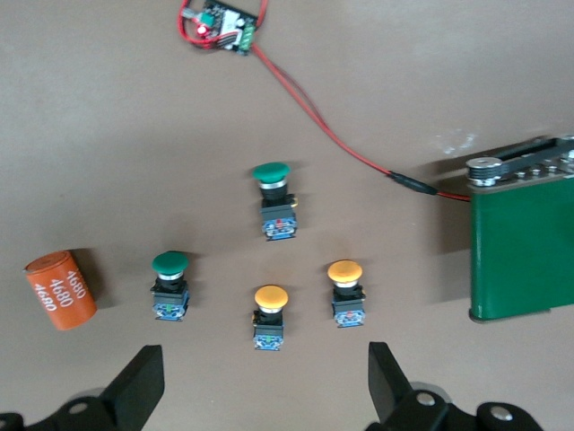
Check the length of the orange cylinder.
89 mm
